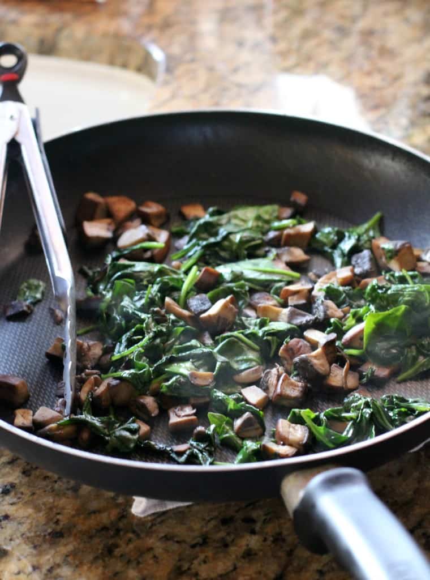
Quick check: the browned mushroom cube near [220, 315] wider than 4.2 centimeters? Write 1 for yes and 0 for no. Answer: 0
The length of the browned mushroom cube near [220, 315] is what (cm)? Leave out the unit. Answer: 2.6
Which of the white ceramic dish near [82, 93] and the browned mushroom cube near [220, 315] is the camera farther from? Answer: white ceramic dish
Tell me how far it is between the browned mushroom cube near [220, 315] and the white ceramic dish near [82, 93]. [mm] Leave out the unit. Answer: 466
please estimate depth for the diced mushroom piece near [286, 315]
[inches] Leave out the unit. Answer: 26.5
